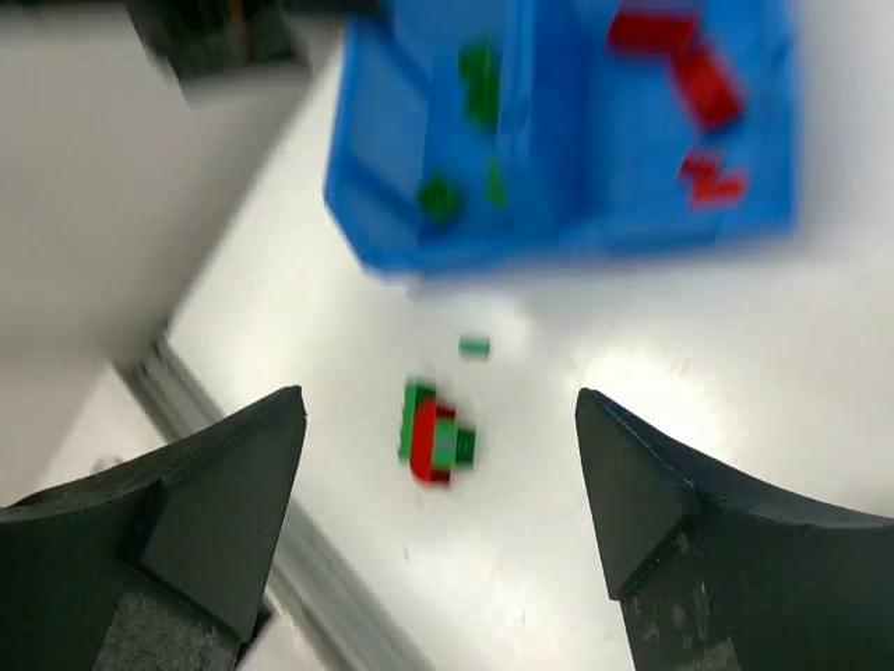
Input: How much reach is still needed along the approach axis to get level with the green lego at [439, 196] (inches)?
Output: 12.0 inches along the approach axis.
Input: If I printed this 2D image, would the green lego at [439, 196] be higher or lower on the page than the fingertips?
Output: In the 2D image, the green lego at [439, 196] appears higher than the fingertips.
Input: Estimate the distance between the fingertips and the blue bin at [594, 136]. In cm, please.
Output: Approximately 35.2 centimetres.
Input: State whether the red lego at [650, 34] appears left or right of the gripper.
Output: Going by the photo, right.
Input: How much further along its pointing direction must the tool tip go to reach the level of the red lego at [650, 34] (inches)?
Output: Around 14.0 inches to go.
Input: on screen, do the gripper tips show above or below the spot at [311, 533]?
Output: In the picture, the gripper tips are above the spot at [311, 533].
